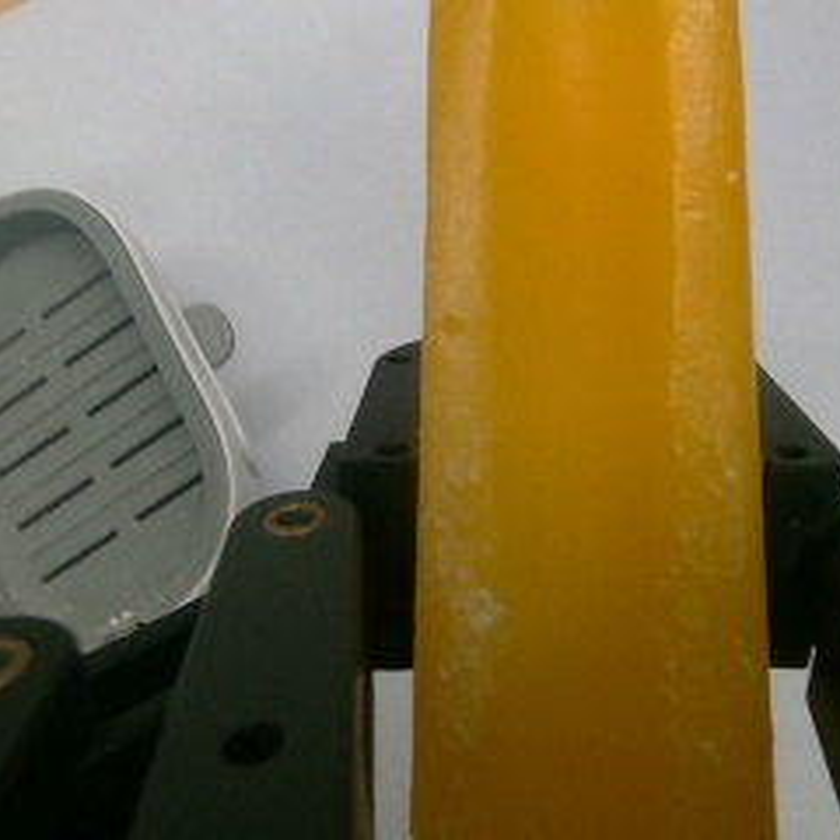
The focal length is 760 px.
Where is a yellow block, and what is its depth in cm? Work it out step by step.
Location: (589, 684)
Edge pixels: (425, 420), (754, 420)
Apparent span = 754 - 425 = 329 px
True span ~ 3.2 cm
Distance = focal length * true span / apparent span = 760 * 3.2 / 329 = 7.4 cm
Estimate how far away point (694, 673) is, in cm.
7.0
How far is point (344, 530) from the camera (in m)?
0.076
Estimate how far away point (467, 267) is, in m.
0.076
